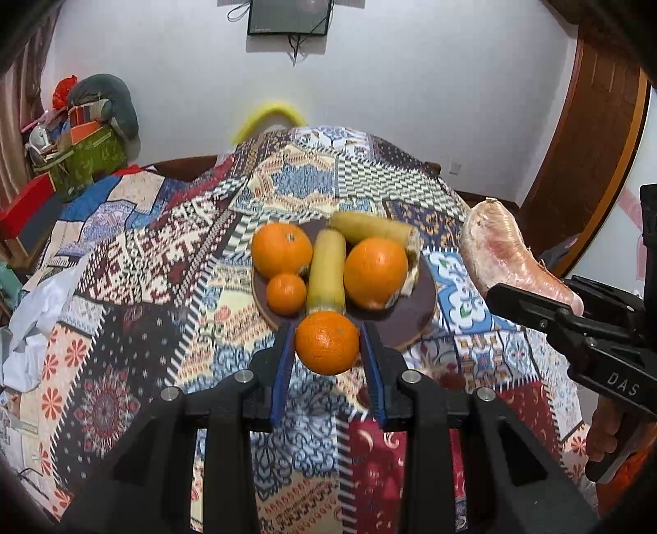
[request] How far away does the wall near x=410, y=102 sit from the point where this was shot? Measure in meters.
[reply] 1.206 m
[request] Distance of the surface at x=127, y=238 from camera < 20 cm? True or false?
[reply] False
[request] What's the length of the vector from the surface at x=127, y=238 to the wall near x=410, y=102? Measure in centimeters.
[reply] 151.2 cm
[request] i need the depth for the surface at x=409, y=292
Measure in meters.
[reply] 0.254 m
